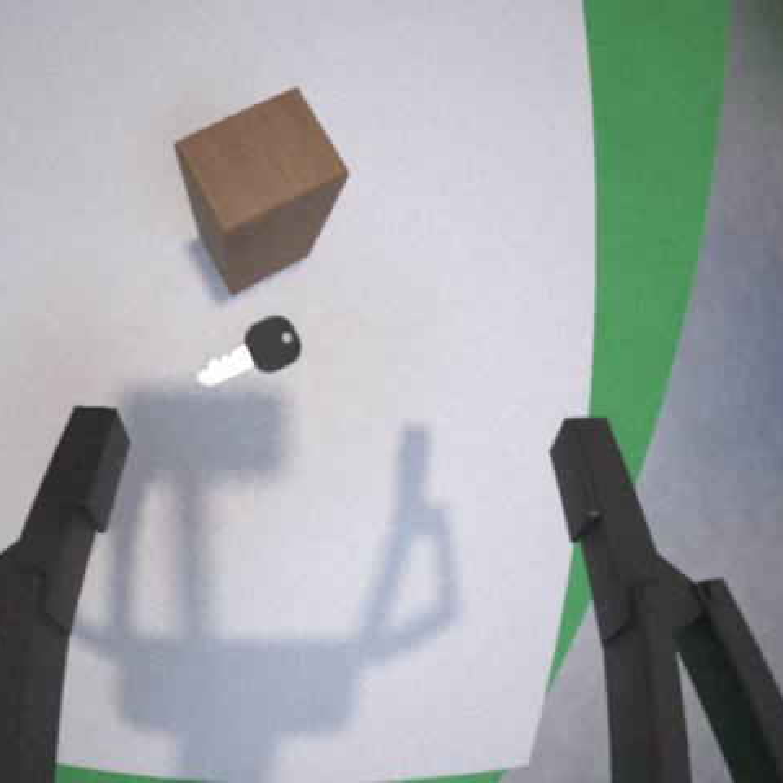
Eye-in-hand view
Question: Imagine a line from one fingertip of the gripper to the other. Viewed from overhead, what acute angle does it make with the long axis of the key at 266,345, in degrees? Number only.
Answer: 27

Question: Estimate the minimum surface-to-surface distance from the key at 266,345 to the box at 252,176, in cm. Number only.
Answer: 1.4

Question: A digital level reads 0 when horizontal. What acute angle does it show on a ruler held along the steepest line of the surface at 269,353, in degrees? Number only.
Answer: 0

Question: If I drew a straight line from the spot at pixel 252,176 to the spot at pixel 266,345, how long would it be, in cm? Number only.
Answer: 10.0

